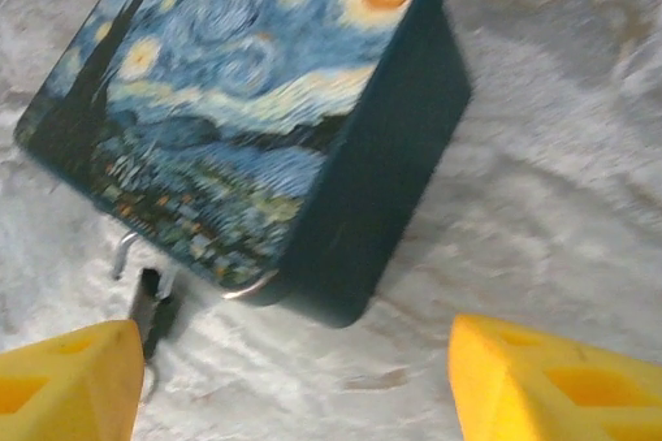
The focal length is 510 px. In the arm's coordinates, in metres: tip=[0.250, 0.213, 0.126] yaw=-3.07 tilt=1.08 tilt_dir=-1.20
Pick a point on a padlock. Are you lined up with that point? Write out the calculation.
Padlock: pixel (152, 307)
Spot straight below the gripper: (451, 398)
Gap right in the image ~ -0.128 m
Gap up in the image ~ 0.046 m
Image right, in the arm's axes = (cos(yaw), sin(yaw)) = (cos(-3.07), sin(-3.07)) = (-0.997, -0.072)
Image up, in the arm's axes = (-sin(yaw), cos(yaw)) = (0.072, -0.997)
Move = gap right * image right + gap up * image up = -0.128 * (-0.997, -0.072) + 0.046 * (0.072, -0.997) = (0.131, -0.037) m
New position = tip + move = (0.250, 0.213) + (0.131, -0.037) = (0.381, 0.176) m
Distance to move = sqrt(0.131**2 + (-0.037)**2) = 0.136 m
Lined up (within 0.02 m)? 0.136 >= 0.02, so no
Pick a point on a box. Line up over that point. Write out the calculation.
Box: pixel (250, 99)
Spot straight below the gripper: (451, 398)
Gap right in the image ~ -0.032 m
Gap up in the image ~ 0.088 m
Image right, in the arm's axes = (cos(yaw), sin(yaw)) = (cos(-3.07), sin(-3.07)) = (-0.997, -0.072)
Image up, in the arm's axes = (-sin(yaw), cos(yaw)) = (0.072, -0.997)
Move = gap right * image right + gap up * image up = -0.032 * (-0.997, -0.072) + 0.088 * (0.072, -0.997) = (0.038, -0.085) m
New position = tip + move = (0.250, 0.213) + (0.038, -0.085) = (0.288, 0.128) m
Distance to move = sqrt(0.038**2 + (-0.085)**2) = 0.093 m
Lined up before the move (within 0.02 m)? 0.093 >= 0.02, so no
